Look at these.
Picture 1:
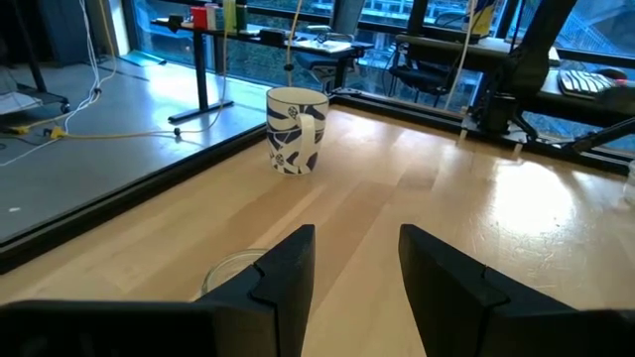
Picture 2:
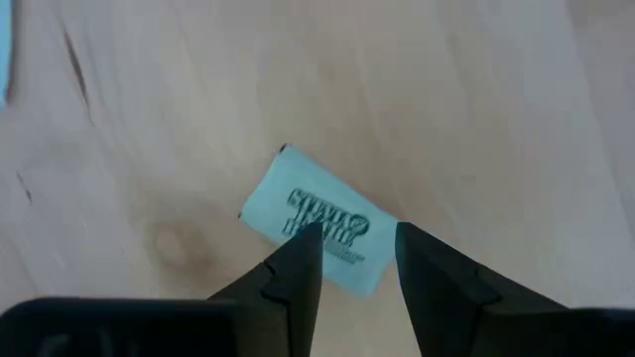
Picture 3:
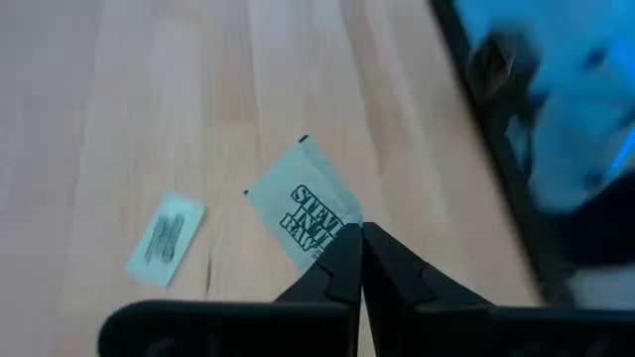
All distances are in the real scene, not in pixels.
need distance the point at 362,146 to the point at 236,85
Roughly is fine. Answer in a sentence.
Between the point at 362,146 and the point at 236,85, the distance is 125 millimetres.
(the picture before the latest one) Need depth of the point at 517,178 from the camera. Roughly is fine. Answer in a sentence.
The distance from the camera to the point at 517,178 is 137 millimetres.
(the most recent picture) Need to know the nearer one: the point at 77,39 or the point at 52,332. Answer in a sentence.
Comparing how far the point at 77,39 and the point at 52,332 are from the camera, the nearer is the point at 52,332.
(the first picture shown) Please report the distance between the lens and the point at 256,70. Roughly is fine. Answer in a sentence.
Relative to the camera, the point at 256,70 sits at a depth of 3689 millimetres.
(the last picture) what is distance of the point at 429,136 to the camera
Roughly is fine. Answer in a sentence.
Judging by eye, the point at 429,136 is 279 millimetres from the camera.
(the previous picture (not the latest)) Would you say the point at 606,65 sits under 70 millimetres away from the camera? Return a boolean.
False
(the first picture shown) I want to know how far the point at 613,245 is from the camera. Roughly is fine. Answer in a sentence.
The distance from the camera to the point at 613,245 is 400 millimetres.
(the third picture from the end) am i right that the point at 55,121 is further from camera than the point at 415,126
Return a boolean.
True
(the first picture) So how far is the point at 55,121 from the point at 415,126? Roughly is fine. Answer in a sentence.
The estimated distance from the point at 415,126 to the point at 55,121 is 3052 millimetres.
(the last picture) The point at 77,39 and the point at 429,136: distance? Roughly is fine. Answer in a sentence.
A string stretched from the point at 77,39 to the point at 429,136 would measure 335 millimetres.
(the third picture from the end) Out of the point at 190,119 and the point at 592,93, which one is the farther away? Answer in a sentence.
Seen from the camera, of the point at 190,119 and the point at 592,93 the further one is the point at 190,119.
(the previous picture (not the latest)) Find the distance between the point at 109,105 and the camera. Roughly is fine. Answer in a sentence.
The estimated depth of the point at 109,105 from the camera is 128 millimetres.
